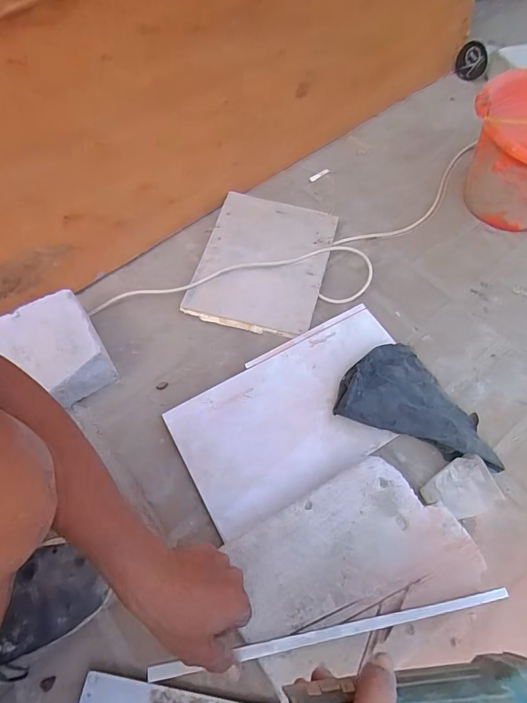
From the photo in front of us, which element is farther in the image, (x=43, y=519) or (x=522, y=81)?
(x=522, y=81)

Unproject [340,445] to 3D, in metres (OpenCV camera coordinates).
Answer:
(0.117, 0.143, 0.602)

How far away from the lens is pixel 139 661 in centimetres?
48.5

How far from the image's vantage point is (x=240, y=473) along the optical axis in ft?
1.922

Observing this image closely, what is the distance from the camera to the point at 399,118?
0.972m

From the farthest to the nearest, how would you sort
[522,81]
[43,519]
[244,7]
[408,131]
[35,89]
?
1. [408,131]
2. [522,81]
3. [244,7]
4. [35,89]
5. [43,519]

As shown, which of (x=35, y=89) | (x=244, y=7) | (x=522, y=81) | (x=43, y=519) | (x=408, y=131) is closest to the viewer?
(x=43, y=519)

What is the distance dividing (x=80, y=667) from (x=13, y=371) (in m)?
0.388

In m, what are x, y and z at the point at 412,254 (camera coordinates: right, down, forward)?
(0.292, -0.191, 0.778)

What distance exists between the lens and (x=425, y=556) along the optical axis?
46.7cm

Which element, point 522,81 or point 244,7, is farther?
point 522,81

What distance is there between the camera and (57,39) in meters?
0.542

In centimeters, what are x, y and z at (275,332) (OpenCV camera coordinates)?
(2.1, -3.4, 70.5)

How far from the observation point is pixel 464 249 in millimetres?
788

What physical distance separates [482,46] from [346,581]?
125.8cm

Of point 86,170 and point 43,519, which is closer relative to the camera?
point 43,519

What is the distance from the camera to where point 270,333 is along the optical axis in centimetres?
70.5

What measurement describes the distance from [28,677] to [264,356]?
51.3 cm

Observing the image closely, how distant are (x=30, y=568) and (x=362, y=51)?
1.178m

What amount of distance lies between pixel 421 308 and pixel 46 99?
678mm

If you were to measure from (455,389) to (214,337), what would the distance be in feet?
1.365

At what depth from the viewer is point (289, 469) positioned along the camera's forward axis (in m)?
0.588

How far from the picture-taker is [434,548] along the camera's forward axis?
0.470 m
